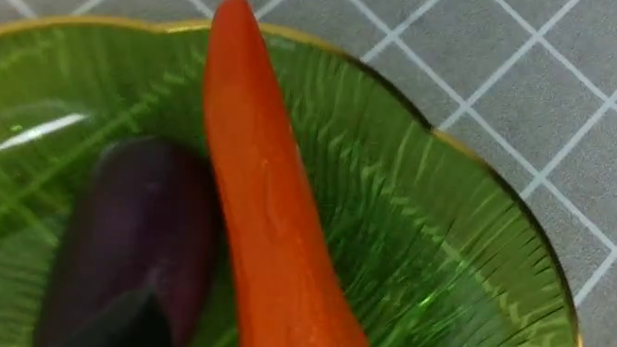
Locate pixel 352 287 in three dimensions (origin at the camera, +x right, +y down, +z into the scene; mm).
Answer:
(15, 39, 291)

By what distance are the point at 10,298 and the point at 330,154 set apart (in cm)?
11.2

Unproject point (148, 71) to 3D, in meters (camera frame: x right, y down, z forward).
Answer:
(-0.053, -0.034, 0.281)

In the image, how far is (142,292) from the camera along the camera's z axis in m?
0.115

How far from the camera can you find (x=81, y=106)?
27.4cm

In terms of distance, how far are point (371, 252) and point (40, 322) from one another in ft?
0.359

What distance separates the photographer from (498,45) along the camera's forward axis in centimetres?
34.4

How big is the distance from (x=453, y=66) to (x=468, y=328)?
0.111 m

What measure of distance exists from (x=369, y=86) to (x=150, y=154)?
77 mm

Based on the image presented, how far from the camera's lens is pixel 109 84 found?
0.277 meters

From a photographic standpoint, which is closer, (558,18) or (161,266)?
(161,266)

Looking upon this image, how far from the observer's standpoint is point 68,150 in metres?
0.275

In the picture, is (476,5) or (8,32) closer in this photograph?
(8,32)

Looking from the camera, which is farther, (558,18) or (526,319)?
(558,18)

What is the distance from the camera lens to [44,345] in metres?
0.238

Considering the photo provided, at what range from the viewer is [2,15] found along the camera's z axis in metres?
0.306

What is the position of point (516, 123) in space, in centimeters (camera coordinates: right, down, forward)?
(8.4, -2.0, 33.2)

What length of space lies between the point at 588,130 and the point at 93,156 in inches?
7.66

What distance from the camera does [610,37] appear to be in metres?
0.356

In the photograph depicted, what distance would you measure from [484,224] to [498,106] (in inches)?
2.72

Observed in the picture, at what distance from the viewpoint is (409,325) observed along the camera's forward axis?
0.288 m
